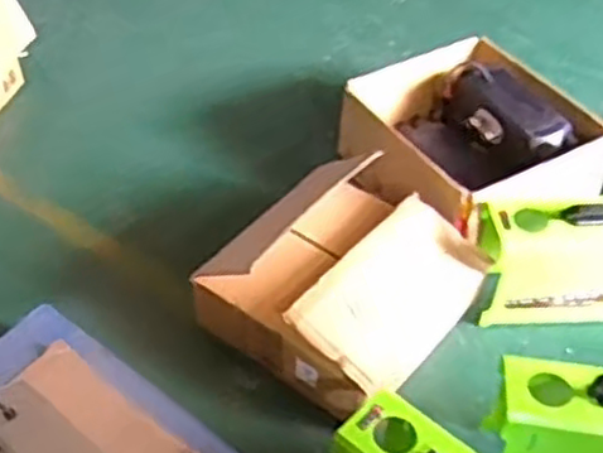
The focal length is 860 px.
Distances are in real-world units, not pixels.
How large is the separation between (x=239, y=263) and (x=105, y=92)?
87.6 centimetres

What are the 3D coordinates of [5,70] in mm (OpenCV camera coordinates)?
(-796, -424, 2240)

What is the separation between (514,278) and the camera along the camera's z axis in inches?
71.85

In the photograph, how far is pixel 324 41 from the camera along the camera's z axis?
99.35 inches

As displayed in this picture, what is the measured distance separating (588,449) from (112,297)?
98.4 cm

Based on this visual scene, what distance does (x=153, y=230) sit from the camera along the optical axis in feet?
6.153

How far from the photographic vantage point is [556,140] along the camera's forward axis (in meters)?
1.978

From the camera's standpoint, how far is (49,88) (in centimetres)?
229.8

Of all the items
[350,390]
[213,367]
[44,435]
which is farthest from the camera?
[213,367]

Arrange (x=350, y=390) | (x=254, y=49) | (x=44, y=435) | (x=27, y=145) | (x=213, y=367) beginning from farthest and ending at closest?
(x=254, y=49) > (x=27, y=145) > (x=213, y=367) > (x=350, y=390) > (x=44, y=435)

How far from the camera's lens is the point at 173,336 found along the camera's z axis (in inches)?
73.06

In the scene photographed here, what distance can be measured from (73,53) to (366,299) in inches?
45.20

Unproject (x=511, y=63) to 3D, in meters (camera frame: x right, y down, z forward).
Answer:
(0.484, -0.379, 2.080)

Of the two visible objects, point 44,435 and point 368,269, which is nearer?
point 44,435

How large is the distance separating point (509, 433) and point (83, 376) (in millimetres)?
731

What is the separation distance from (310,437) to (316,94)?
805 millimetres

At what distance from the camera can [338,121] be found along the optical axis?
209.5 cm

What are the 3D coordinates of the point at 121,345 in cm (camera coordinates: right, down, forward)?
(-39.4, 26.1, 184.5)

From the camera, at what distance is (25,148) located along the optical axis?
89.93 inches

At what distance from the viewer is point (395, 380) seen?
161.3 cm

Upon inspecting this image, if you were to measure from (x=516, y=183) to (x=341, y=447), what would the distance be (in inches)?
36.27

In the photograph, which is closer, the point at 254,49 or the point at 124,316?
the point at 124,316
